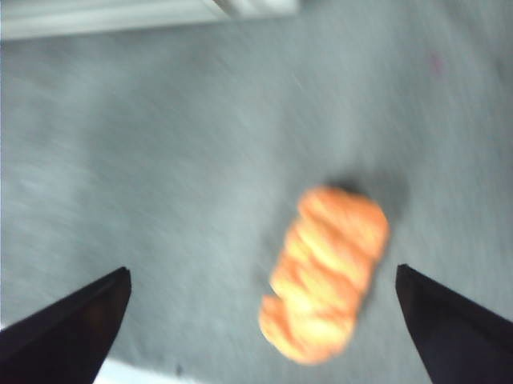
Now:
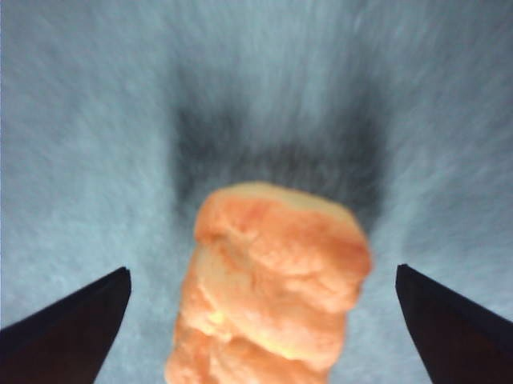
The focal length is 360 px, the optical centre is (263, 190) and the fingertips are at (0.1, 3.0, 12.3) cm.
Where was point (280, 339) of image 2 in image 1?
[336, 257]
